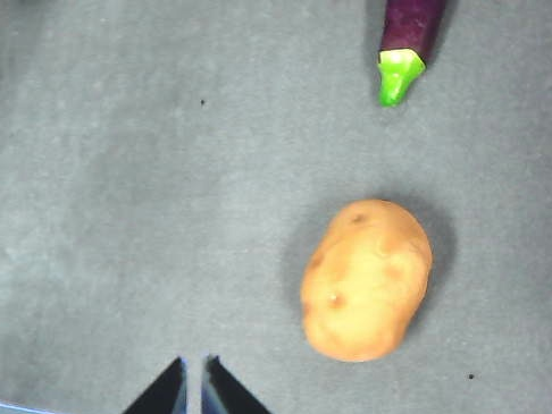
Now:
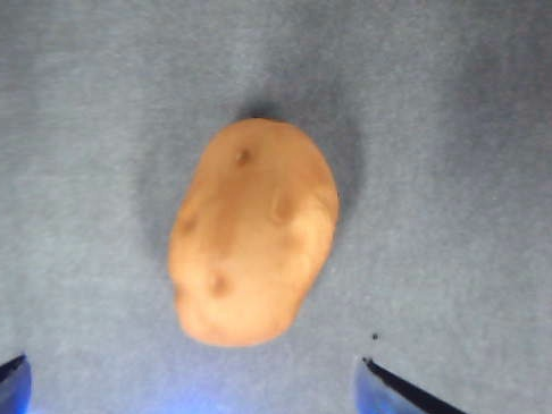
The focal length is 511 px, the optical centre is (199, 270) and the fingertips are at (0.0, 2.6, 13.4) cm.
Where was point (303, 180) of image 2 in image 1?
[402, 232]
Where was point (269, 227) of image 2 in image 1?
[374, 259]
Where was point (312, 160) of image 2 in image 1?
[410, 222]
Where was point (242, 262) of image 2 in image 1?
[354, 283]
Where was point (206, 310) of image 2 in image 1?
[326, 320]
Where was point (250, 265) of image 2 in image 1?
[360, 286]
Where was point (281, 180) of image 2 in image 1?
[384, 230]
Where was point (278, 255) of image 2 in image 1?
[381, 280]
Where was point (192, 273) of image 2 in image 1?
[316, 294]
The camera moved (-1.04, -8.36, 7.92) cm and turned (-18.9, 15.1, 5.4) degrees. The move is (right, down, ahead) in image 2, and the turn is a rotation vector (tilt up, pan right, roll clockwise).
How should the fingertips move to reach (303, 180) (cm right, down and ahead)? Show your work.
Match in image 1: (402, 232)
Lens distortion: small
With the camera's turn undone = (402, 232) rotated by (18.9, -15.1, -5.4) degrees = (255, 46)
Disparity in y = 46 - 180 = -134 px
Pixels from centre = 46 - 270 = -224 px
Depth = (focal length * move down - pixels from centre * move ahead) / disparity = (511 * (-8.36) - (-224) * 7.92) / (-134) = (-4271.96 - (-1774.08)) / (-134) = -2497.88 / (-134) = 18.6 cm
Right of the camera = (x - centre x) * depth / focal length = (303 - 199) * 18.6 / 511 = 3.8 cm
Down from the camera = (y - centre y) * depth / focal length = (180 - 270) * 18.6 / 511 = -3.3 cm
Offset = (right, down, depth) - fingertips = (3.8, -3.3, 18.6) - (0.0, 2.6, 13.4) = (3.8, -5.9, 5.2) cm
If I closed now, would that point be between the fingertips? no
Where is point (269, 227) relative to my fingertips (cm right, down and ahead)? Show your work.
Match in image 1: (374, 259)
Lens distortion: small
With the camera's turn undone = (374, 259) rotated by (18.9, -15.1, -5.4) degrees = (229, 77)
Disparity in y = 77 - 227 = -150 px
Pixels from centre = 77 - 270 = -193 px
Depth = (focal length * move down - pixels from centre * move ahead) / disparity = (511 * (-8.36) - (-193) * 7.92) / (-150) = (-4271.96 - (-1528.56)) / (-150) = -2743.4 / (-150) = 18.3 cm
Right of the camera = (x - centre x) * depth / focal length = (269 - 199) * 18.3 / 511 = 2.5 cm
Down from the camera = (y - centre y) * depth / focal length = (227 - 270) * 18.3 / 511 = -1.5 cm
Offset = (right, down, depth) - fingertips = (2.5, -1.5, 18.3) - (0.0, 2.6, 13.4) = (2.5, -4.1, 4.9) cm
If I closed now, would that point be between the fingertips? no
